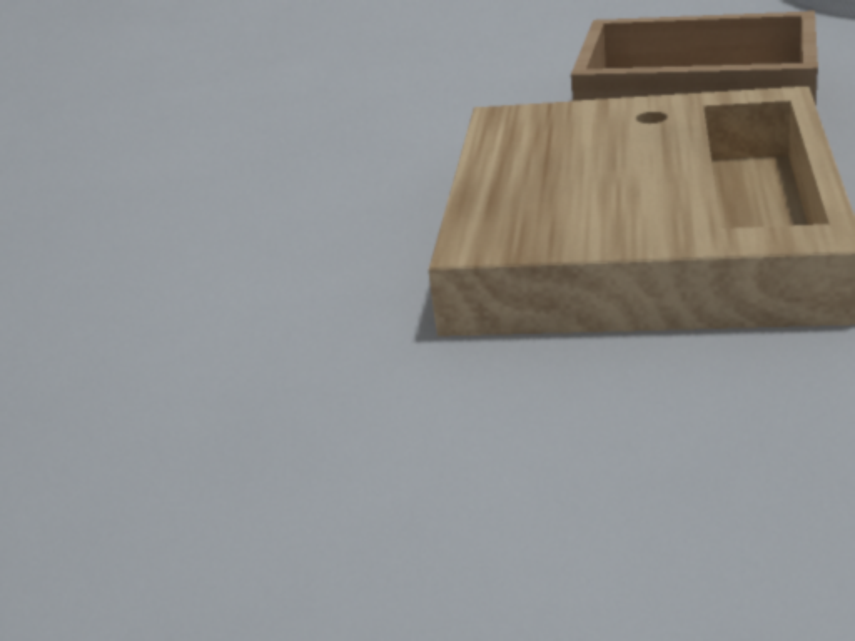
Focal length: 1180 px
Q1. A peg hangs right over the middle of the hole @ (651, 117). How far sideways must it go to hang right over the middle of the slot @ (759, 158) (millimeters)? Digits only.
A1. 40

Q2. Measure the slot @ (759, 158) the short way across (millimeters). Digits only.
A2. 24

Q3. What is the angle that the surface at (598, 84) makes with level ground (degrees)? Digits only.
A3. 90

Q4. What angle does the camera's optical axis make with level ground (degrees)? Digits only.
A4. 31

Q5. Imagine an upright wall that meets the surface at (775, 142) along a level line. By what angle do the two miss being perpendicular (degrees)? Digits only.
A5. 90

